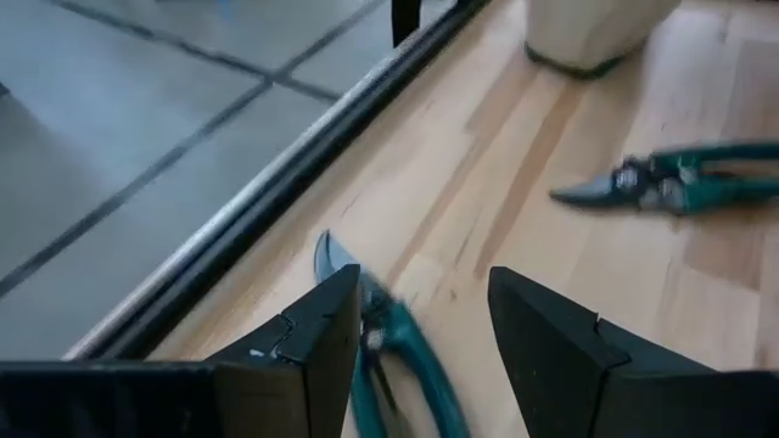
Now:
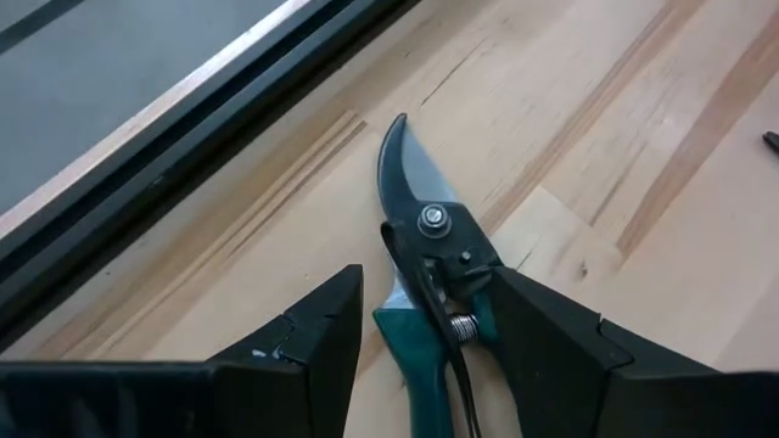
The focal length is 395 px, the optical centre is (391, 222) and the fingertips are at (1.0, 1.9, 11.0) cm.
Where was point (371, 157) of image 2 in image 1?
[311, 255]
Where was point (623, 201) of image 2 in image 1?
[472, 250]
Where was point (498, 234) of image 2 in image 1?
[396, 285]
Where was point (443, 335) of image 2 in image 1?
[363, 348]
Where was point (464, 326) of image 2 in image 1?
[376, 339]
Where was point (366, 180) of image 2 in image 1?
[309, 268]
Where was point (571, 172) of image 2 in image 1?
[435, 241]
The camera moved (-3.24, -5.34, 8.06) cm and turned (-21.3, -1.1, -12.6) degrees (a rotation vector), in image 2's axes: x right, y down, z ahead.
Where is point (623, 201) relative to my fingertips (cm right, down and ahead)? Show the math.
In image 1: (472, 250)
Lens distortion: small
Corrected for the turn = (472, 250) rotated by (21.3, 1.1, 12.6) degrees = (491, 120)
Disparity in x = 491 - 623 = -132 px
Pixels from centre = 491 - 391 = 100 px
Depth = (focal length · move right - pixels from centre · move ahead) / disparity = (395 · (-3.24) - 100 · 8.06) / (-132) = (-1279.8 - 806) / (-132) = -2085.8 / (-132) = 15.8 cm
Right of the camera = (x - centre x) · depth / focal length = (623 - 391) · 15.8 / 395 = 9.3 cm
Down from the camera = (y - centre y) · depth / focal length = (201 - 222) · 15.8 / 395 = -0.8 cm
From the fingertips = (right, down, depth) - fingertips = (9.3, -0.8, 15.8) - (1.0, 1.9, 11.0) = (8.3, -2.7, 4.8) cm
Between the fingers? no
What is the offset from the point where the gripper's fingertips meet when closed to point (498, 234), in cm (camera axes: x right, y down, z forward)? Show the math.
In image 1: (396, 285)
Lens distortion: small
Corrected for the turn = (396, 285) rotated by (21.3, 1.1, 12.6) degrees = (406, 138)
Disparity in y = 138 - 234 = -96 px
Pixels from centre = 138 - 222 = -84 px
Depth = (focal length · move down - pixels from centre · move ahead) / disparity = (395 · (-5.34) - (-84) · 8.06) / (-96) = (-2109.3 - (-677.04)) / (-96) = -1432.26 / (-96) = 14.9 cm
Right of the camera = (x - centre x) · depth / focal length = (498 - 391) · 14.9 / 395 = 4.0 cm
Down from the camera = (y - centre y) · depth / focal length = (234 - 222) · 14.9 / 395 = 0.5 cm
From the fingertips = (right, down, depth) - fingertips = (4.0, 0.5, 14.9) - (1.0, 1.9, 11.0) = (3.0, -1.4, 3.9) cm
Between the fingers? no
